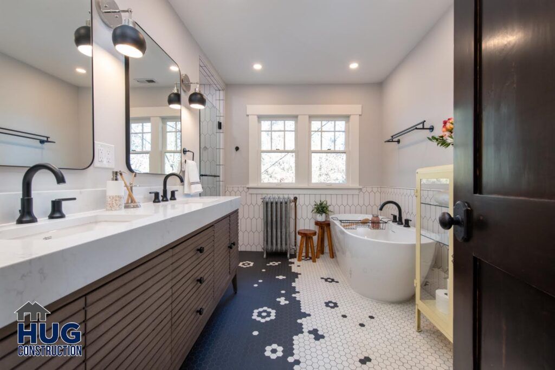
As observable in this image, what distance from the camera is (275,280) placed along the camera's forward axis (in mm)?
2277

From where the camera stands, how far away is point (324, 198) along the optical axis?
3.23 meters

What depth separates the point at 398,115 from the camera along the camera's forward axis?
2.71 m

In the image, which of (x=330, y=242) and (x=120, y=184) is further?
(x=330, y=242)

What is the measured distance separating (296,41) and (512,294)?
255 centimetres

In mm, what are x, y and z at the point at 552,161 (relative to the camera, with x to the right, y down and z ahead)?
(517, -44, 399)

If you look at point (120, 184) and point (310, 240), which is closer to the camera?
point (120, 184)

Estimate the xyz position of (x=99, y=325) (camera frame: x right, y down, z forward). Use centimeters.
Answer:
(-49, 39, 58)

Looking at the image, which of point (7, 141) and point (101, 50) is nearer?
point (7, 141)

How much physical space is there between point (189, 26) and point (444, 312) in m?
3.17

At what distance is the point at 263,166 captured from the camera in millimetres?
3361

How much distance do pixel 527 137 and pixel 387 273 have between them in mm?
1653

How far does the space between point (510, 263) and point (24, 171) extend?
62.5 inches

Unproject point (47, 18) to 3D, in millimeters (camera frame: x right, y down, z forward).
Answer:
(-980, -709, 905)

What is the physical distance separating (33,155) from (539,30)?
5.18ft

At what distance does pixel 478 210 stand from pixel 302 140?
2.80 m

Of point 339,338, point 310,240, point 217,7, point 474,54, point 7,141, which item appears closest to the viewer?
point 474,54

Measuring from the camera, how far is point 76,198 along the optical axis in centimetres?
100

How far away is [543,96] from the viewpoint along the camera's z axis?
416 mm

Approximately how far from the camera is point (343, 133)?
3.34m

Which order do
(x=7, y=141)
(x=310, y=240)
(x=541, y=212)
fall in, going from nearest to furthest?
(x=541, y=212) → (x=7, y=141) → (x=310, y=240)

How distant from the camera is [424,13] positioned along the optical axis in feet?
6.20

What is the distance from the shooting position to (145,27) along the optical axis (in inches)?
59.6
